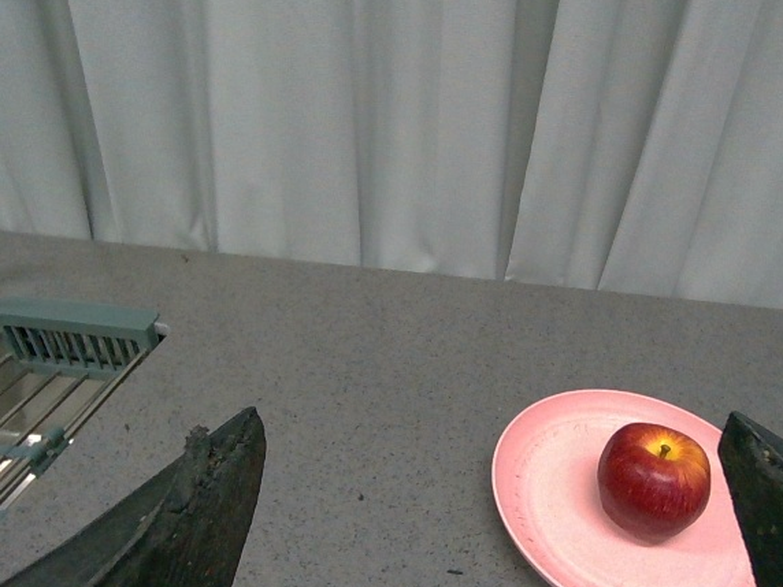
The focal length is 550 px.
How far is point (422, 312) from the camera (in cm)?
66.9
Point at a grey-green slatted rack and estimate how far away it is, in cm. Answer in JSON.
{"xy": [69, 348], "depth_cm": 64.0}
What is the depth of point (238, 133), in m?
0.677
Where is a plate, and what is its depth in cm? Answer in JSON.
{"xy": [548, 498], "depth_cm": 43.6}
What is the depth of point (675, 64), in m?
0.572
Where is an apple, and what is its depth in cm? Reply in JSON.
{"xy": [652, 479], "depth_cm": 37.4}
